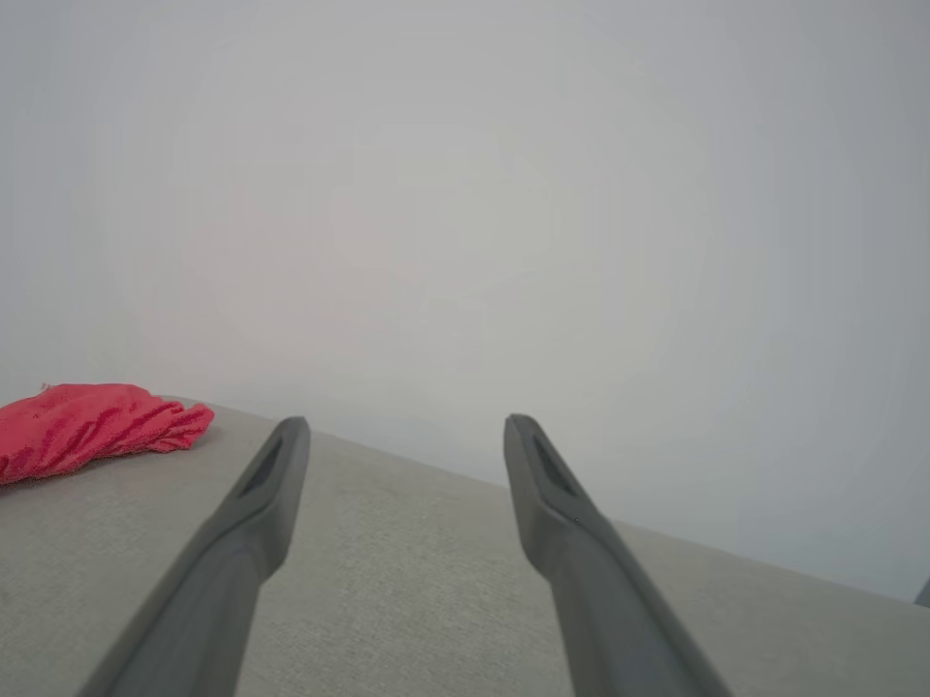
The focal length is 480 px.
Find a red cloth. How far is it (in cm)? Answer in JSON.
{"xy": [76, 424], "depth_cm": 44.3}
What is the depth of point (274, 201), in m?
0.64
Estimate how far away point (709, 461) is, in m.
0.52
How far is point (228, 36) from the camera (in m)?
0.60
